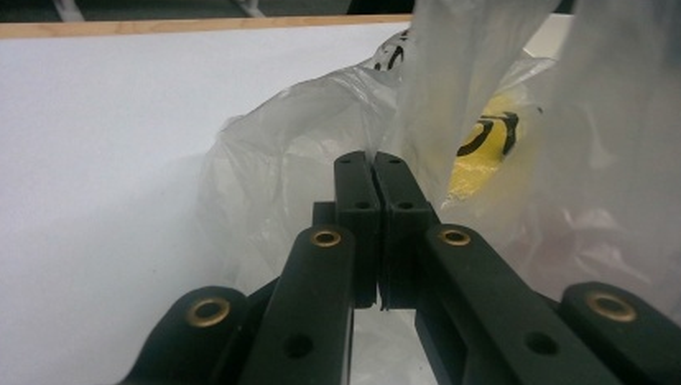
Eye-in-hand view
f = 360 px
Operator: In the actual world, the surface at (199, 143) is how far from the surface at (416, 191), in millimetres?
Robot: 181 millimetres
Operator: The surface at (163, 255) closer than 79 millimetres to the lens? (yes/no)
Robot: No
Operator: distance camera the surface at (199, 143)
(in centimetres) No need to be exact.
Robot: 23 centimetres
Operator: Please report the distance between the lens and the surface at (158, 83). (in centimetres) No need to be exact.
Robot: 26 centimetres
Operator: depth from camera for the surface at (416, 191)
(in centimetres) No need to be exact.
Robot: 9 centimetres
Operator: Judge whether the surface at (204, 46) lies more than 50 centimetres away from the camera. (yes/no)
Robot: No
